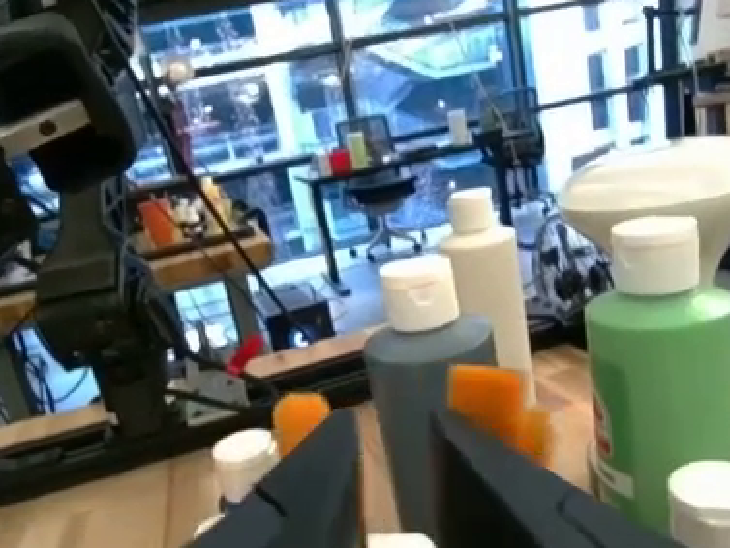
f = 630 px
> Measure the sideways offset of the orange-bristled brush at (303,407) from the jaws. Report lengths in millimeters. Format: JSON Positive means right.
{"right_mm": -19}
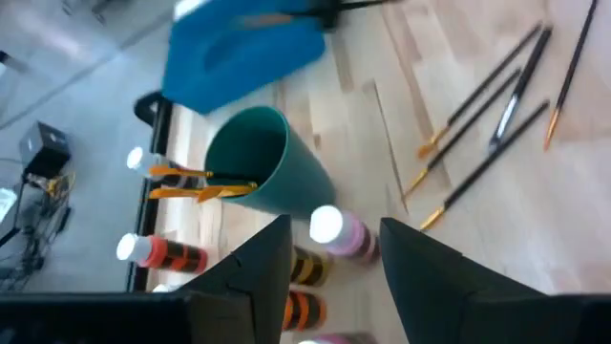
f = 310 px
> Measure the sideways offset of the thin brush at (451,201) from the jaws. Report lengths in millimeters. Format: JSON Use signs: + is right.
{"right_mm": 117}
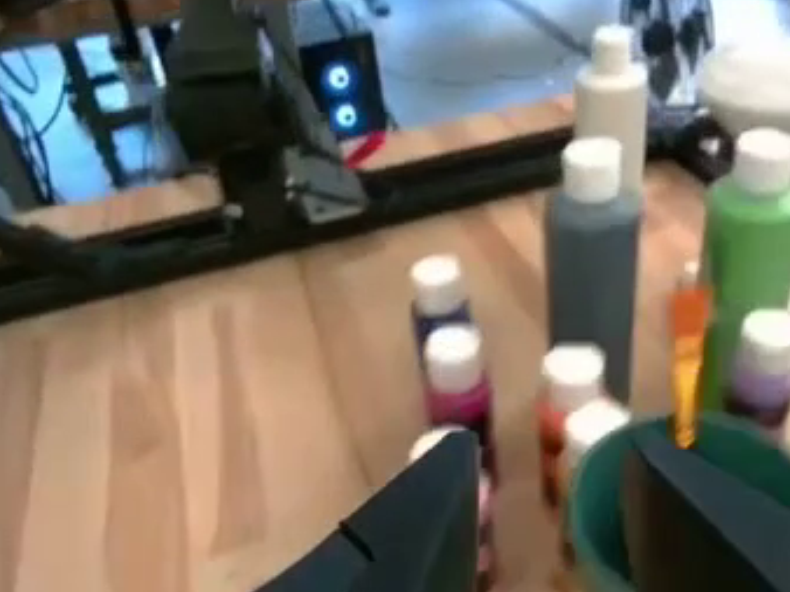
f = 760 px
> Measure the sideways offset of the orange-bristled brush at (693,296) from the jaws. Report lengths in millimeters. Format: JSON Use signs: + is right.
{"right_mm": 58}
